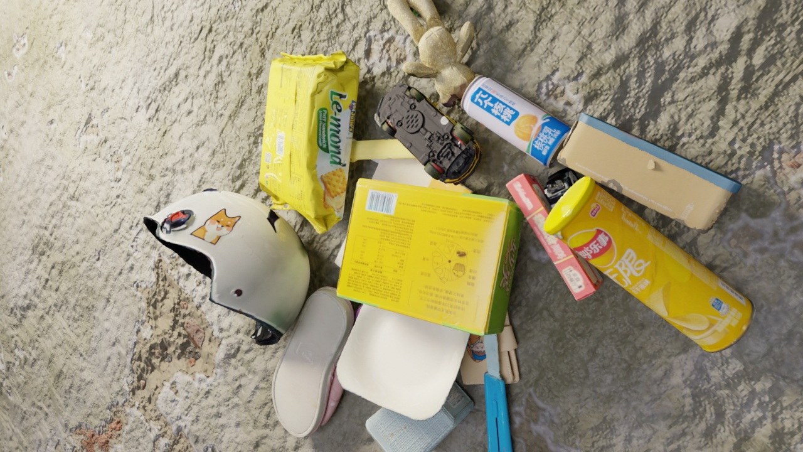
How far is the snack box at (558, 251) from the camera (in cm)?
66.7
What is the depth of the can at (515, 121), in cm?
68.6
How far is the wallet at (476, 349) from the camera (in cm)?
76.0
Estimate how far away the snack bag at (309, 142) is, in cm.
82.1
